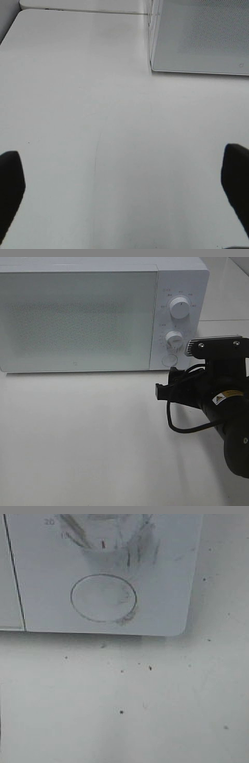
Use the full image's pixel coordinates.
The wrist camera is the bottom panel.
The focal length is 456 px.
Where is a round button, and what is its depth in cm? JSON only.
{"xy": [103, 597], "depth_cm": 24.7}
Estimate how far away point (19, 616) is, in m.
0.26
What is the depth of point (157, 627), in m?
0.26
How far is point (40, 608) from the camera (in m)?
0.26
